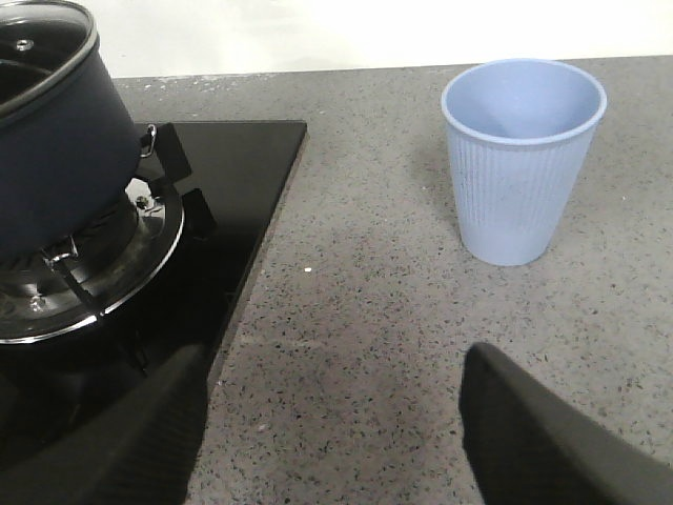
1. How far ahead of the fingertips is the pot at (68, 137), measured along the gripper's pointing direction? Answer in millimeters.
189 mm.
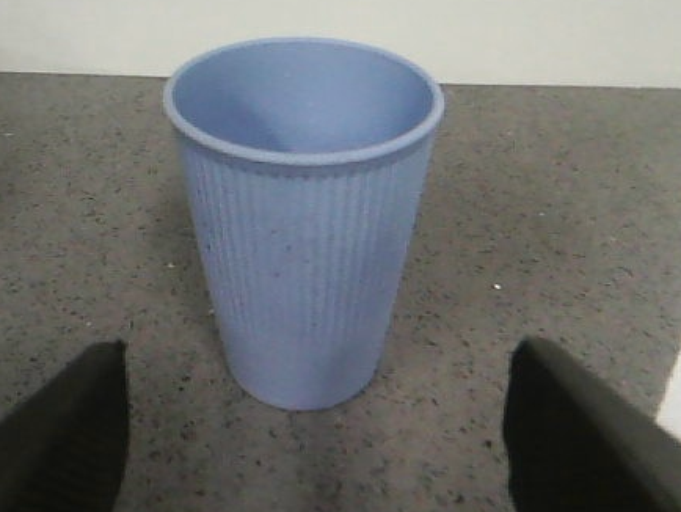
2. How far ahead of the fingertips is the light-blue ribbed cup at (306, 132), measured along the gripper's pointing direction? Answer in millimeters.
145 mm.
